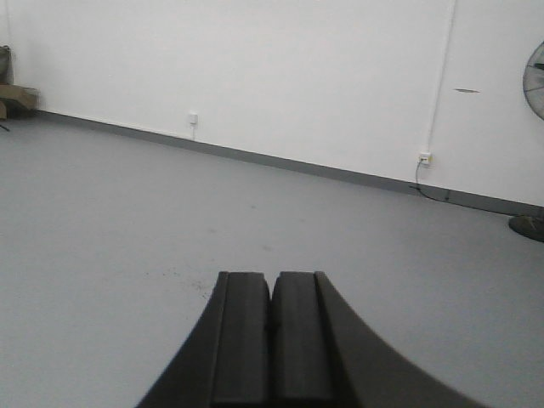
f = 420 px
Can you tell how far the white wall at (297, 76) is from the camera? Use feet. That's 11.0 ft.
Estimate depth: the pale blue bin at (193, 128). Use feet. This image doesn't seem to have a pale blue bin in it.
